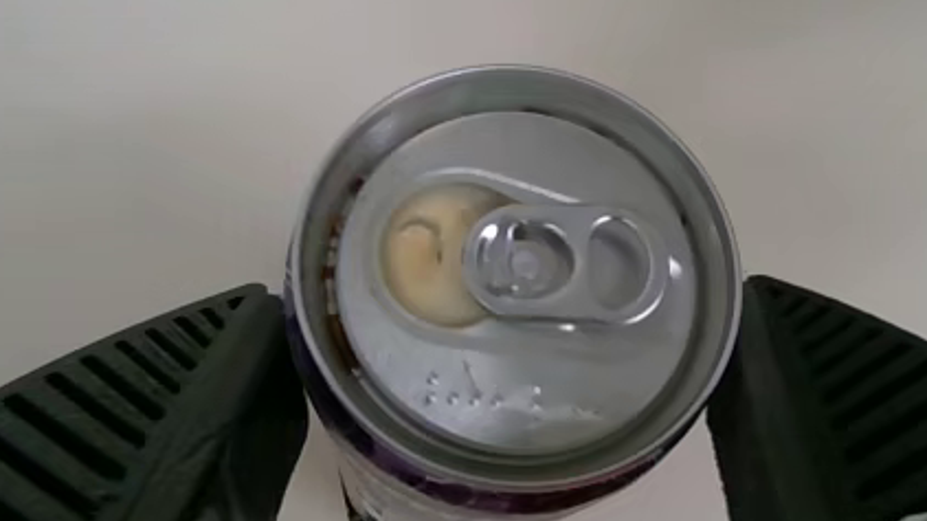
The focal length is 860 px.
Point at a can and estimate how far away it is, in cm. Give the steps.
Position in the image: (515, 282)
Opposite edges: (417, 82), (601, 498)
Size in the image = √((601 − 417)² + (498 − 82)²) = 455 px
Real size ≈ 5.8 cm
Distance = focal length × real size ÷ size in the image = 860 × 5.8 ÷ 455 = 11.0 cm
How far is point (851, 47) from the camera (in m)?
0.329
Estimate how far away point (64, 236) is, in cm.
24.3
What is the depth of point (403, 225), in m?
0.109
